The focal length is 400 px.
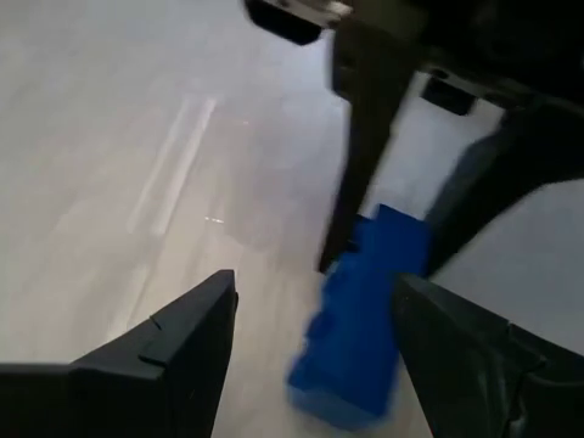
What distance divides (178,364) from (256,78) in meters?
0.18

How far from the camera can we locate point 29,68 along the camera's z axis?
0.19m

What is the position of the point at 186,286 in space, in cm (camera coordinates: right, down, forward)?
(-3.8, 2.4, 13.9)

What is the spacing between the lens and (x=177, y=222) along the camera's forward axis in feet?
0.51

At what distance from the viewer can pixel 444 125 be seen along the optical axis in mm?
211

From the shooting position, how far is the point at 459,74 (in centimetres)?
12.7

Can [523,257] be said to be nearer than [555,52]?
No

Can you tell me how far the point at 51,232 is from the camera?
0.14m

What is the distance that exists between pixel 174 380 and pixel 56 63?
204 millimetres

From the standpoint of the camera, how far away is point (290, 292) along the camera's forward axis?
144 millimetres

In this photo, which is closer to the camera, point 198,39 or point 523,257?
point 523,257

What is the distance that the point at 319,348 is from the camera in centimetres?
10.7

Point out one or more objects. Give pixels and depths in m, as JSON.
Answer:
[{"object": "block", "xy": [360, 319], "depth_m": 0.110}]

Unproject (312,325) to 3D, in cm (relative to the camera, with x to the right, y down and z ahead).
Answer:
(0.6, 3.1, 11.6)

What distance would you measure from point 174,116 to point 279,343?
120mm

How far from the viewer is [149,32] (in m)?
0.22

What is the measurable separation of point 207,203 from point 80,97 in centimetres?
9.0

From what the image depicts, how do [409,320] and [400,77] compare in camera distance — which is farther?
[400,77]
